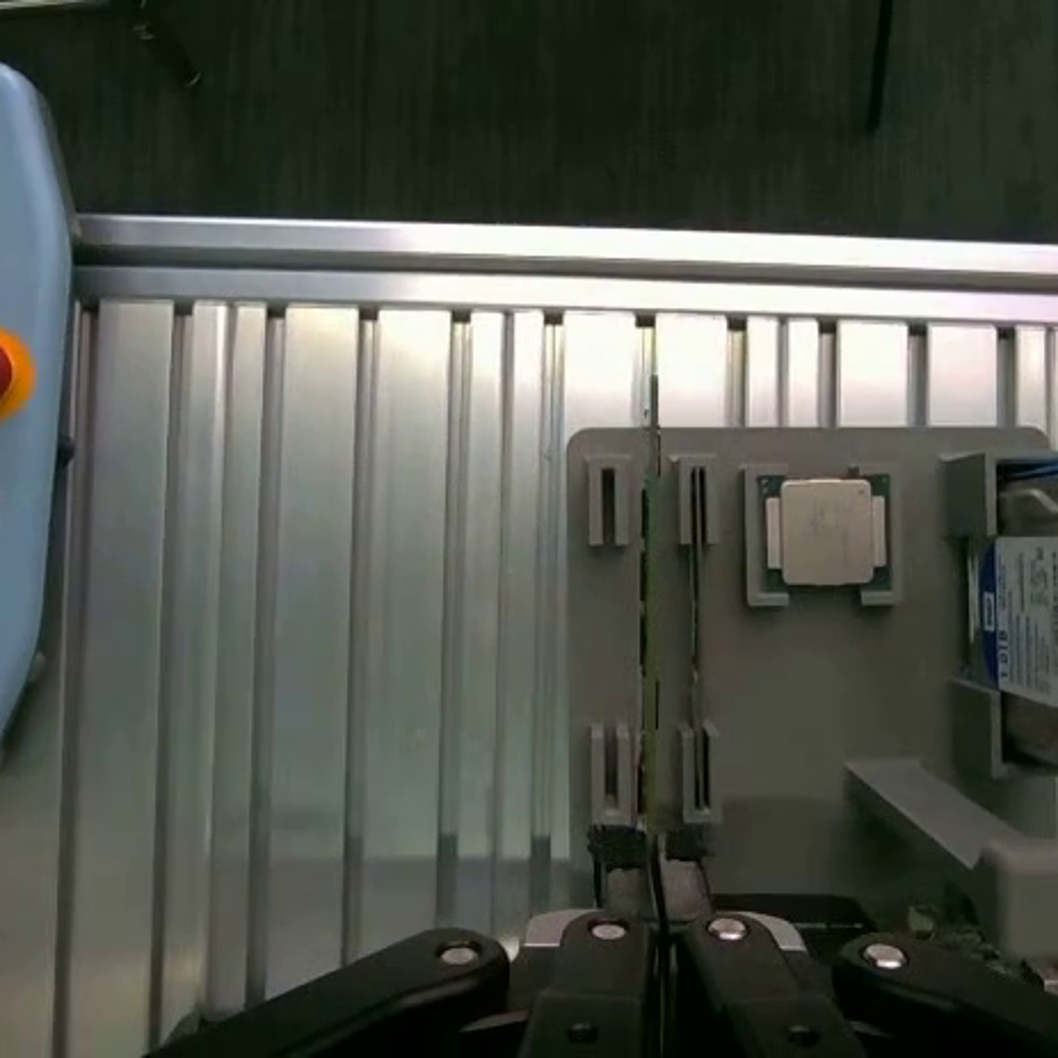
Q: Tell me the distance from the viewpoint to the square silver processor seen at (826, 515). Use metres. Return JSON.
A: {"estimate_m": 0.368}
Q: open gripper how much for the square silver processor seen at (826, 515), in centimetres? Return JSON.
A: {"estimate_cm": 3.9}
